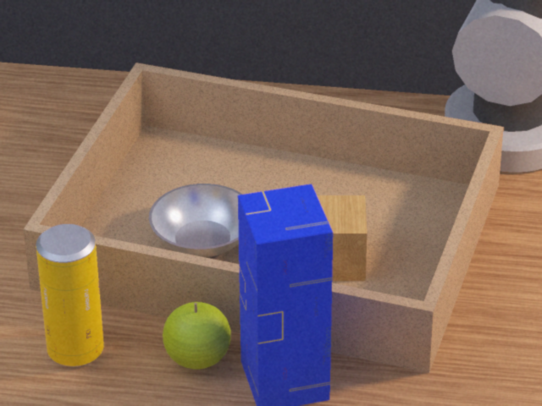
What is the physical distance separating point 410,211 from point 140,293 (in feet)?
1.012

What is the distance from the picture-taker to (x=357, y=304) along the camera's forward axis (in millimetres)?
1719

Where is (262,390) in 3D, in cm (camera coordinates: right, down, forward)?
(-0.7, 16.7, 168.6)

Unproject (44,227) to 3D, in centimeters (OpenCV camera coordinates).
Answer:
(-21.5, 2.4, 179.6)

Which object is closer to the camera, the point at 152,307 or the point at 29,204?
the point at 152,307

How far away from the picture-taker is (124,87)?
6.505ft

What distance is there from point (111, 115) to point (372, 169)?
280mm

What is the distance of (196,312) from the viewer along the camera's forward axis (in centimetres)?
172.4

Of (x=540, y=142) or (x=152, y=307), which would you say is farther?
(x=540, y=142)

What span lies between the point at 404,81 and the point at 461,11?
5.04 inches

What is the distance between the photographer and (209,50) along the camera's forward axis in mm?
2396

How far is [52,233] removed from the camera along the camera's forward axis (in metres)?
1.695

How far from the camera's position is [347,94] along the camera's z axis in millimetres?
2103

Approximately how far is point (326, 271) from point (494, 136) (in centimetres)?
36.3

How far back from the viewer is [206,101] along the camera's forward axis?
2007 millimetres

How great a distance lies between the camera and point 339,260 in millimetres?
1827

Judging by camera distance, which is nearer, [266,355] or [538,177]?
[266,355]
